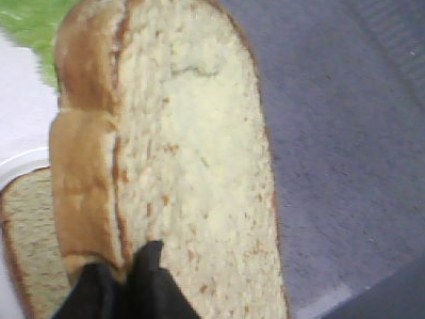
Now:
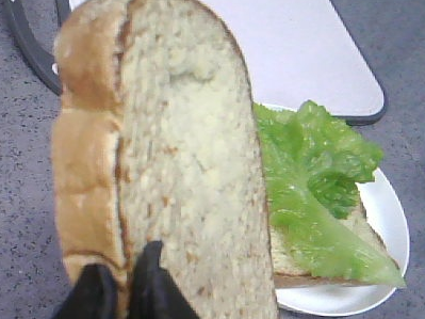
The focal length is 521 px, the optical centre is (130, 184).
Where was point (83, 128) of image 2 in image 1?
moved
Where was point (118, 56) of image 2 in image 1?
moved
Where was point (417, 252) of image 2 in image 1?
hidden
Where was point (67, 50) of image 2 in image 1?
moved
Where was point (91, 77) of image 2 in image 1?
moved
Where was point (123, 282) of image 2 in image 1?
moved
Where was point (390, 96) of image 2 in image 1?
hidden
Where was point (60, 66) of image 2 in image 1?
moved
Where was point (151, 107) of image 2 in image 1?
moved
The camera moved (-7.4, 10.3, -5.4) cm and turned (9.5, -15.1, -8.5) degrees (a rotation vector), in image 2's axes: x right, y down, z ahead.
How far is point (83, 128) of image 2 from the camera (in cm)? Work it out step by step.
Match in image 1: it moved, so can't triangulate
Depth by eye: about 12.0 cm
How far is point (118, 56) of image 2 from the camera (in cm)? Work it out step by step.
Match in image 1: it moved, so can't triangulate
Depth by eye: about 12.0 cm
